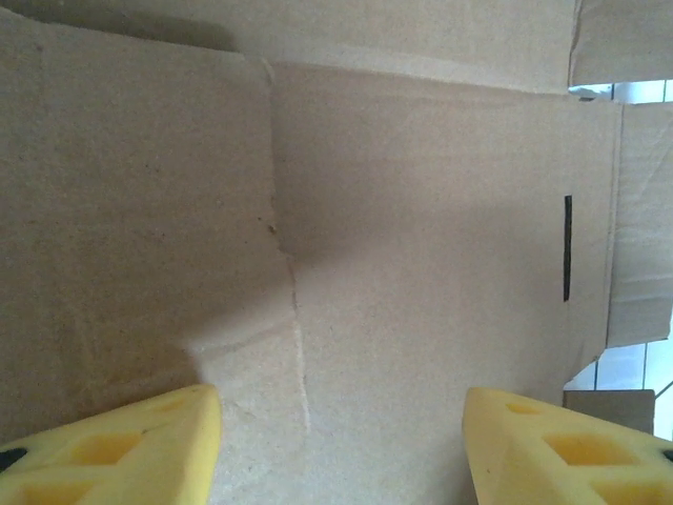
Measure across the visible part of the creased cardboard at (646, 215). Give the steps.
Physical size ≈ 17.6 cm
Edges: (638, 342), (654, 104)
Size in pixels = √((654 - 638)² + (342 - 104)²) = 239 px
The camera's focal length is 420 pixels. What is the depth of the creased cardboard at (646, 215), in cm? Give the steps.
Distance from the camera = focal length × physical size / size in pixels = 420 × 17.6 / 239 = 30.9 cm
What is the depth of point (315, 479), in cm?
13.1
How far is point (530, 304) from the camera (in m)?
0.210
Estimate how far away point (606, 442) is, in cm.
6.8
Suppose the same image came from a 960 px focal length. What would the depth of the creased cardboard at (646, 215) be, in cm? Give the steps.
Distance from the camera = focal length × physical size / size in pixels = 960 × 17.6 / 239 = 70.7 cm
